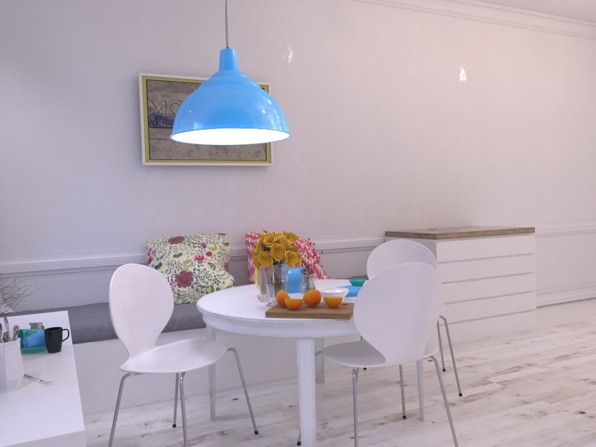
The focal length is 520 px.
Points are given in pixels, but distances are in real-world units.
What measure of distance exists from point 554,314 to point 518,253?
1.12 metres

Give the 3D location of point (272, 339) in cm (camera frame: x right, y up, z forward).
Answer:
(-16, -73, 322)

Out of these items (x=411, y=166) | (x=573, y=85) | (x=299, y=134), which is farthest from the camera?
(x=573, y=85)

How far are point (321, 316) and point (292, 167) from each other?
221 cm

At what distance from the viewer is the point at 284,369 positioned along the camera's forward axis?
326 cm

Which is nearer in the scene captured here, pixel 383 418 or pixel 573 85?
pixel 383 418

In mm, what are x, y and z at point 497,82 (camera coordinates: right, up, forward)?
(1940, 1370, 5009)

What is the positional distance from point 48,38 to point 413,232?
2.93 meters

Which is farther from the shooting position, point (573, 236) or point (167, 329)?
point (573, 236)

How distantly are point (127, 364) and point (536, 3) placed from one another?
4.85m

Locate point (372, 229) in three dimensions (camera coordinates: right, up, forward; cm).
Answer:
(63, -5, 441)

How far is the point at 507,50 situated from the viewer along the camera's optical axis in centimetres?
506

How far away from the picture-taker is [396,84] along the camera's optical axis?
4498mm

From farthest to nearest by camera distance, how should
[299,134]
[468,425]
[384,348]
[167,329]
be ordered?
1. [299,134]
2. [167,329]
3. [468,425]
4. [384,348]

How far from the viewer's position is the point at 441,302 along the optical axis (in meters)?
2.17

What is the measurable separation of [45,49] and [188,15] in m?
1.00

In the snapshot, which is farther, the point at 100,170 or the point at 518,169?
the point at 518,169

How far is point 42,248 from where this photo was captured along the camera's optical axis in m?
3.33

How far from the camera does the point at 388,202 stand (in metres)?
4.48

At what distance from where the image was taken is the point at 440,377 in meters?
2.20

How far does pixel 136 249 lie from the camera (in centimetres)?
358

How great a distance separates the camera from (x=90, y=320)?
2856 mm

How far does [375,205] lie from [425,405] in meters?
2.03
